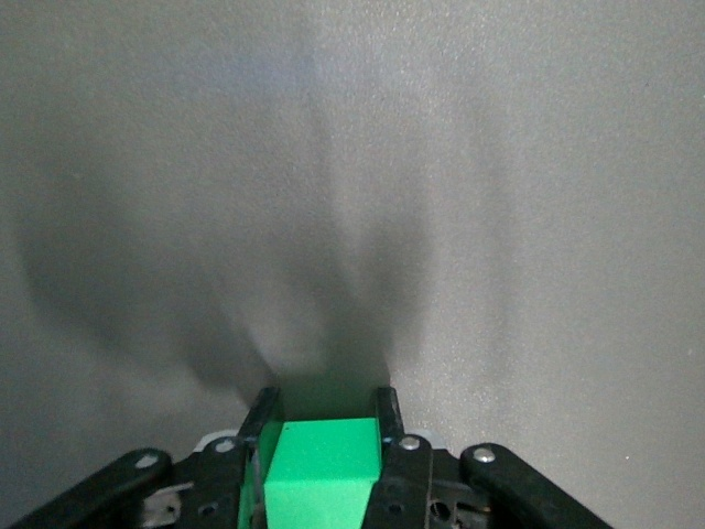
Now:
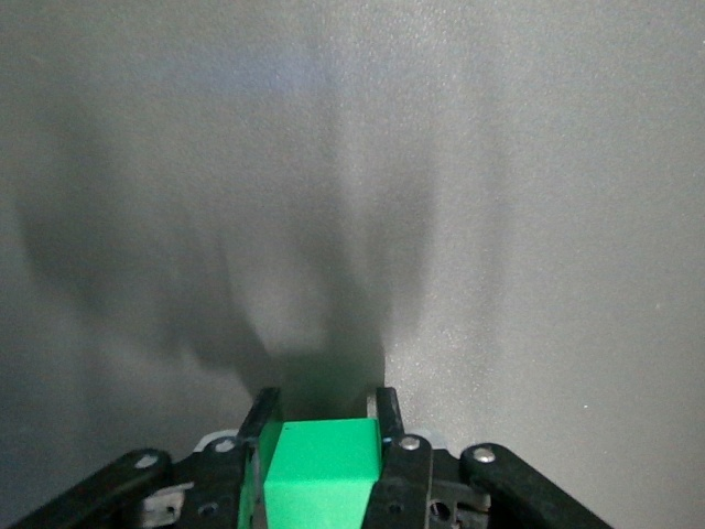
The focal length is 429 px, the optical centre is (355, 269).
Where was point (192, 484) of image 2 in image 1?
on the gripper
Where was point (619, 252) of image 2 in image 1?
[644, 302]
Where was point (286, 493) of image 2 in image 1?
moved
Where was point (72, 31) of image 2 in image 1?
[104, 147]
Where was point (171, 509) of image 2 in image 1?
on the gripper
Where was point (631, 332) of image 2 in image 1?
[666, 379]
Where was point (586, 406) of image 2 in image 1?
[628, 457]
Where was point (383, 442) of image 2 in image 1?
on the gripper
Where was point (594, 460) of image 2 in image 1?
[643, 513]
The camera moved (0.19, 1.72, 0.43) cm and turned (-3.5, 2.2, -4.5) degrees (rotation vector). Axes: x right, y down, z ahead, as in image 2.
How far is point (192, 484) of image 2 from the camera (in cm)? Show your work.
Match in image 1: it moves with the camera, so can't triangulate
Estimated depth ≈ 9.5 cm
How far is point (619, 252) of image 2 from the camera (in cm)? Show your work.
Match in image 1: (644, 302)
Lens distortion: small
Corrected for the turn = (644, 302) rotated by (3.5, -2.2, 4.5) degrees = (617, 297)
Shift in y = 297 - 252 = 45 px
Pixels from centre = 297 - 269 = 28 px
Depth = (focal length × move down - pixels from centre × move ahead) / shift = (429 × 1.72 - 28 × 0.43) / 45 = (737.88 - 12.04) / 45 = 725.84 / 45 = 16.1 cm
